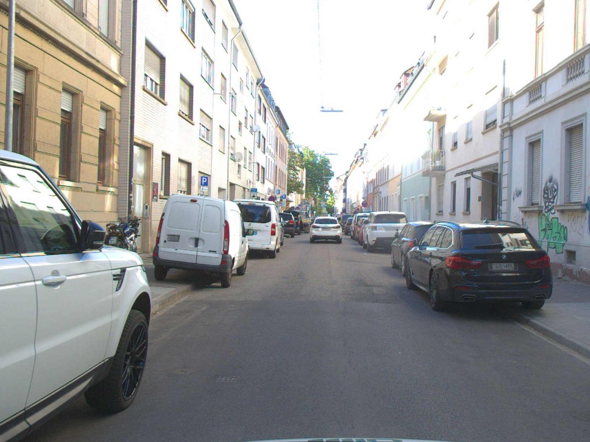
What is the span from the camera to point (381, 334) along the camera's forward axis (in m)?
7.76

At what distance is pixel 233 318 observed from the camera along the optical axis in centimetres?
893

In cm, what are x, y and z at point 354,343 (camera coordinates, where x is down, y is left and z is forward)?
(141, -71, 715)

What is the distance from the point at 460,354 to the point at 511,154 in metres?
13.8

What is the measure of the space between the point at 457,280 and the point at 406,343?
234cm

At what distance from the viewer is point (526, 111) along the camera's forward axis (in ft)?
57.9

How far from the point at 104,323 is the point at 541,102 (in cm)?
1531

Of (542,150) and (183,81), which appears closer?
(542,150)

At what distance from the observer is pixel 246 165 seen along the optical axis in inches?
1774

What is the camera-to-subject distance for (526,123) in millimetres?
17761

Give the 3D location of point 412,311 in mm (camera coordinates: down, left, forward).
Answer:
(1423, -1938, 9713)

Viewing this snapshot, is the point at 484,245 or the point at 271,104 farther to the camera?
the point at 271,104

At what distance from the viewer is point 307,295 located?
11.4 m

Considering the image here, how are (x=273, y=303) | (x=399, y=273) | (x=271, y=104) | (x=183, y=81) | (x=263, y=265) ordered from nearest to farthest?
(x=273, y=303) < (x=399, y=273) < (x=263, y=265) < (x=183, y=81) < (x=271, y=104)

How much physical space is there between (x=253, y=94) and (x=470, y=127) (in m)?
26.2

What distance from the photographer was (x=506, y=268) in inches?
360

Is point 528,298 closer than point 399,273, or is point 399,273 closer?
point 528,298

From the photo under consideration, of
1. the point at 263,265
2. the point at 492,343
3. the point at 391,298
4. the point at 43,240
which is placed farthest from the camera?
the point at 263,265

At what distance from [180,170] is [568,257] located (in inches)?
593

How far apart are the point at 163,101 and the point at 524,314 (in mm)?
14666

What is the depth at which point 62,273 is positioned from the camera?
11.1 feet

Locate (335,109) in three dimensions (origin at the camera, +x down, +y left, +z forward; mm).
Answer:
(-6194, -2369, 34536)

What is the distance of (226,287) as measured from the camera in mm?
12718
